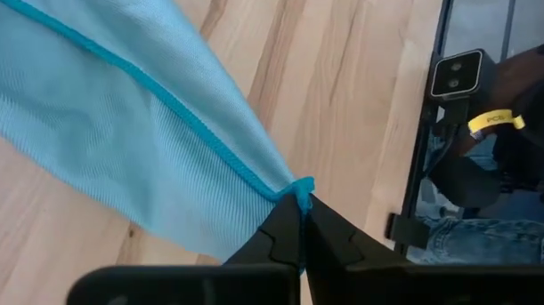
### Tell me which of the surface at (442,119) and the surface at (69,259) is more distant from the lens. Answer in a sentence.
Of the surface at (442,119) and the surface at (69,259), the one with the larger depth is the surface at (442,119).

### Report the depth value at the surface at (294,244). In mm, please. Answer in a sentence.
The distance from the camera to the surface at (294,244) comes out to 67 mm.

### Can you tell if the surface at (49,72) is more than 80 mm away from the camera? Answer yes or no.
yes

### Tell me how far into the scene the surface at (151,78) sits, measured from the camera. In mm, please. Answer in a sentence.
The distance from the camera to the surface at (151,78) comes out to 165 mm.

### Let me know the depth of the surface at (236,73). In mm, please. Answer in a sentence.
From the viewpoint of this photo, the surface at (236,73) is 212 mm away.

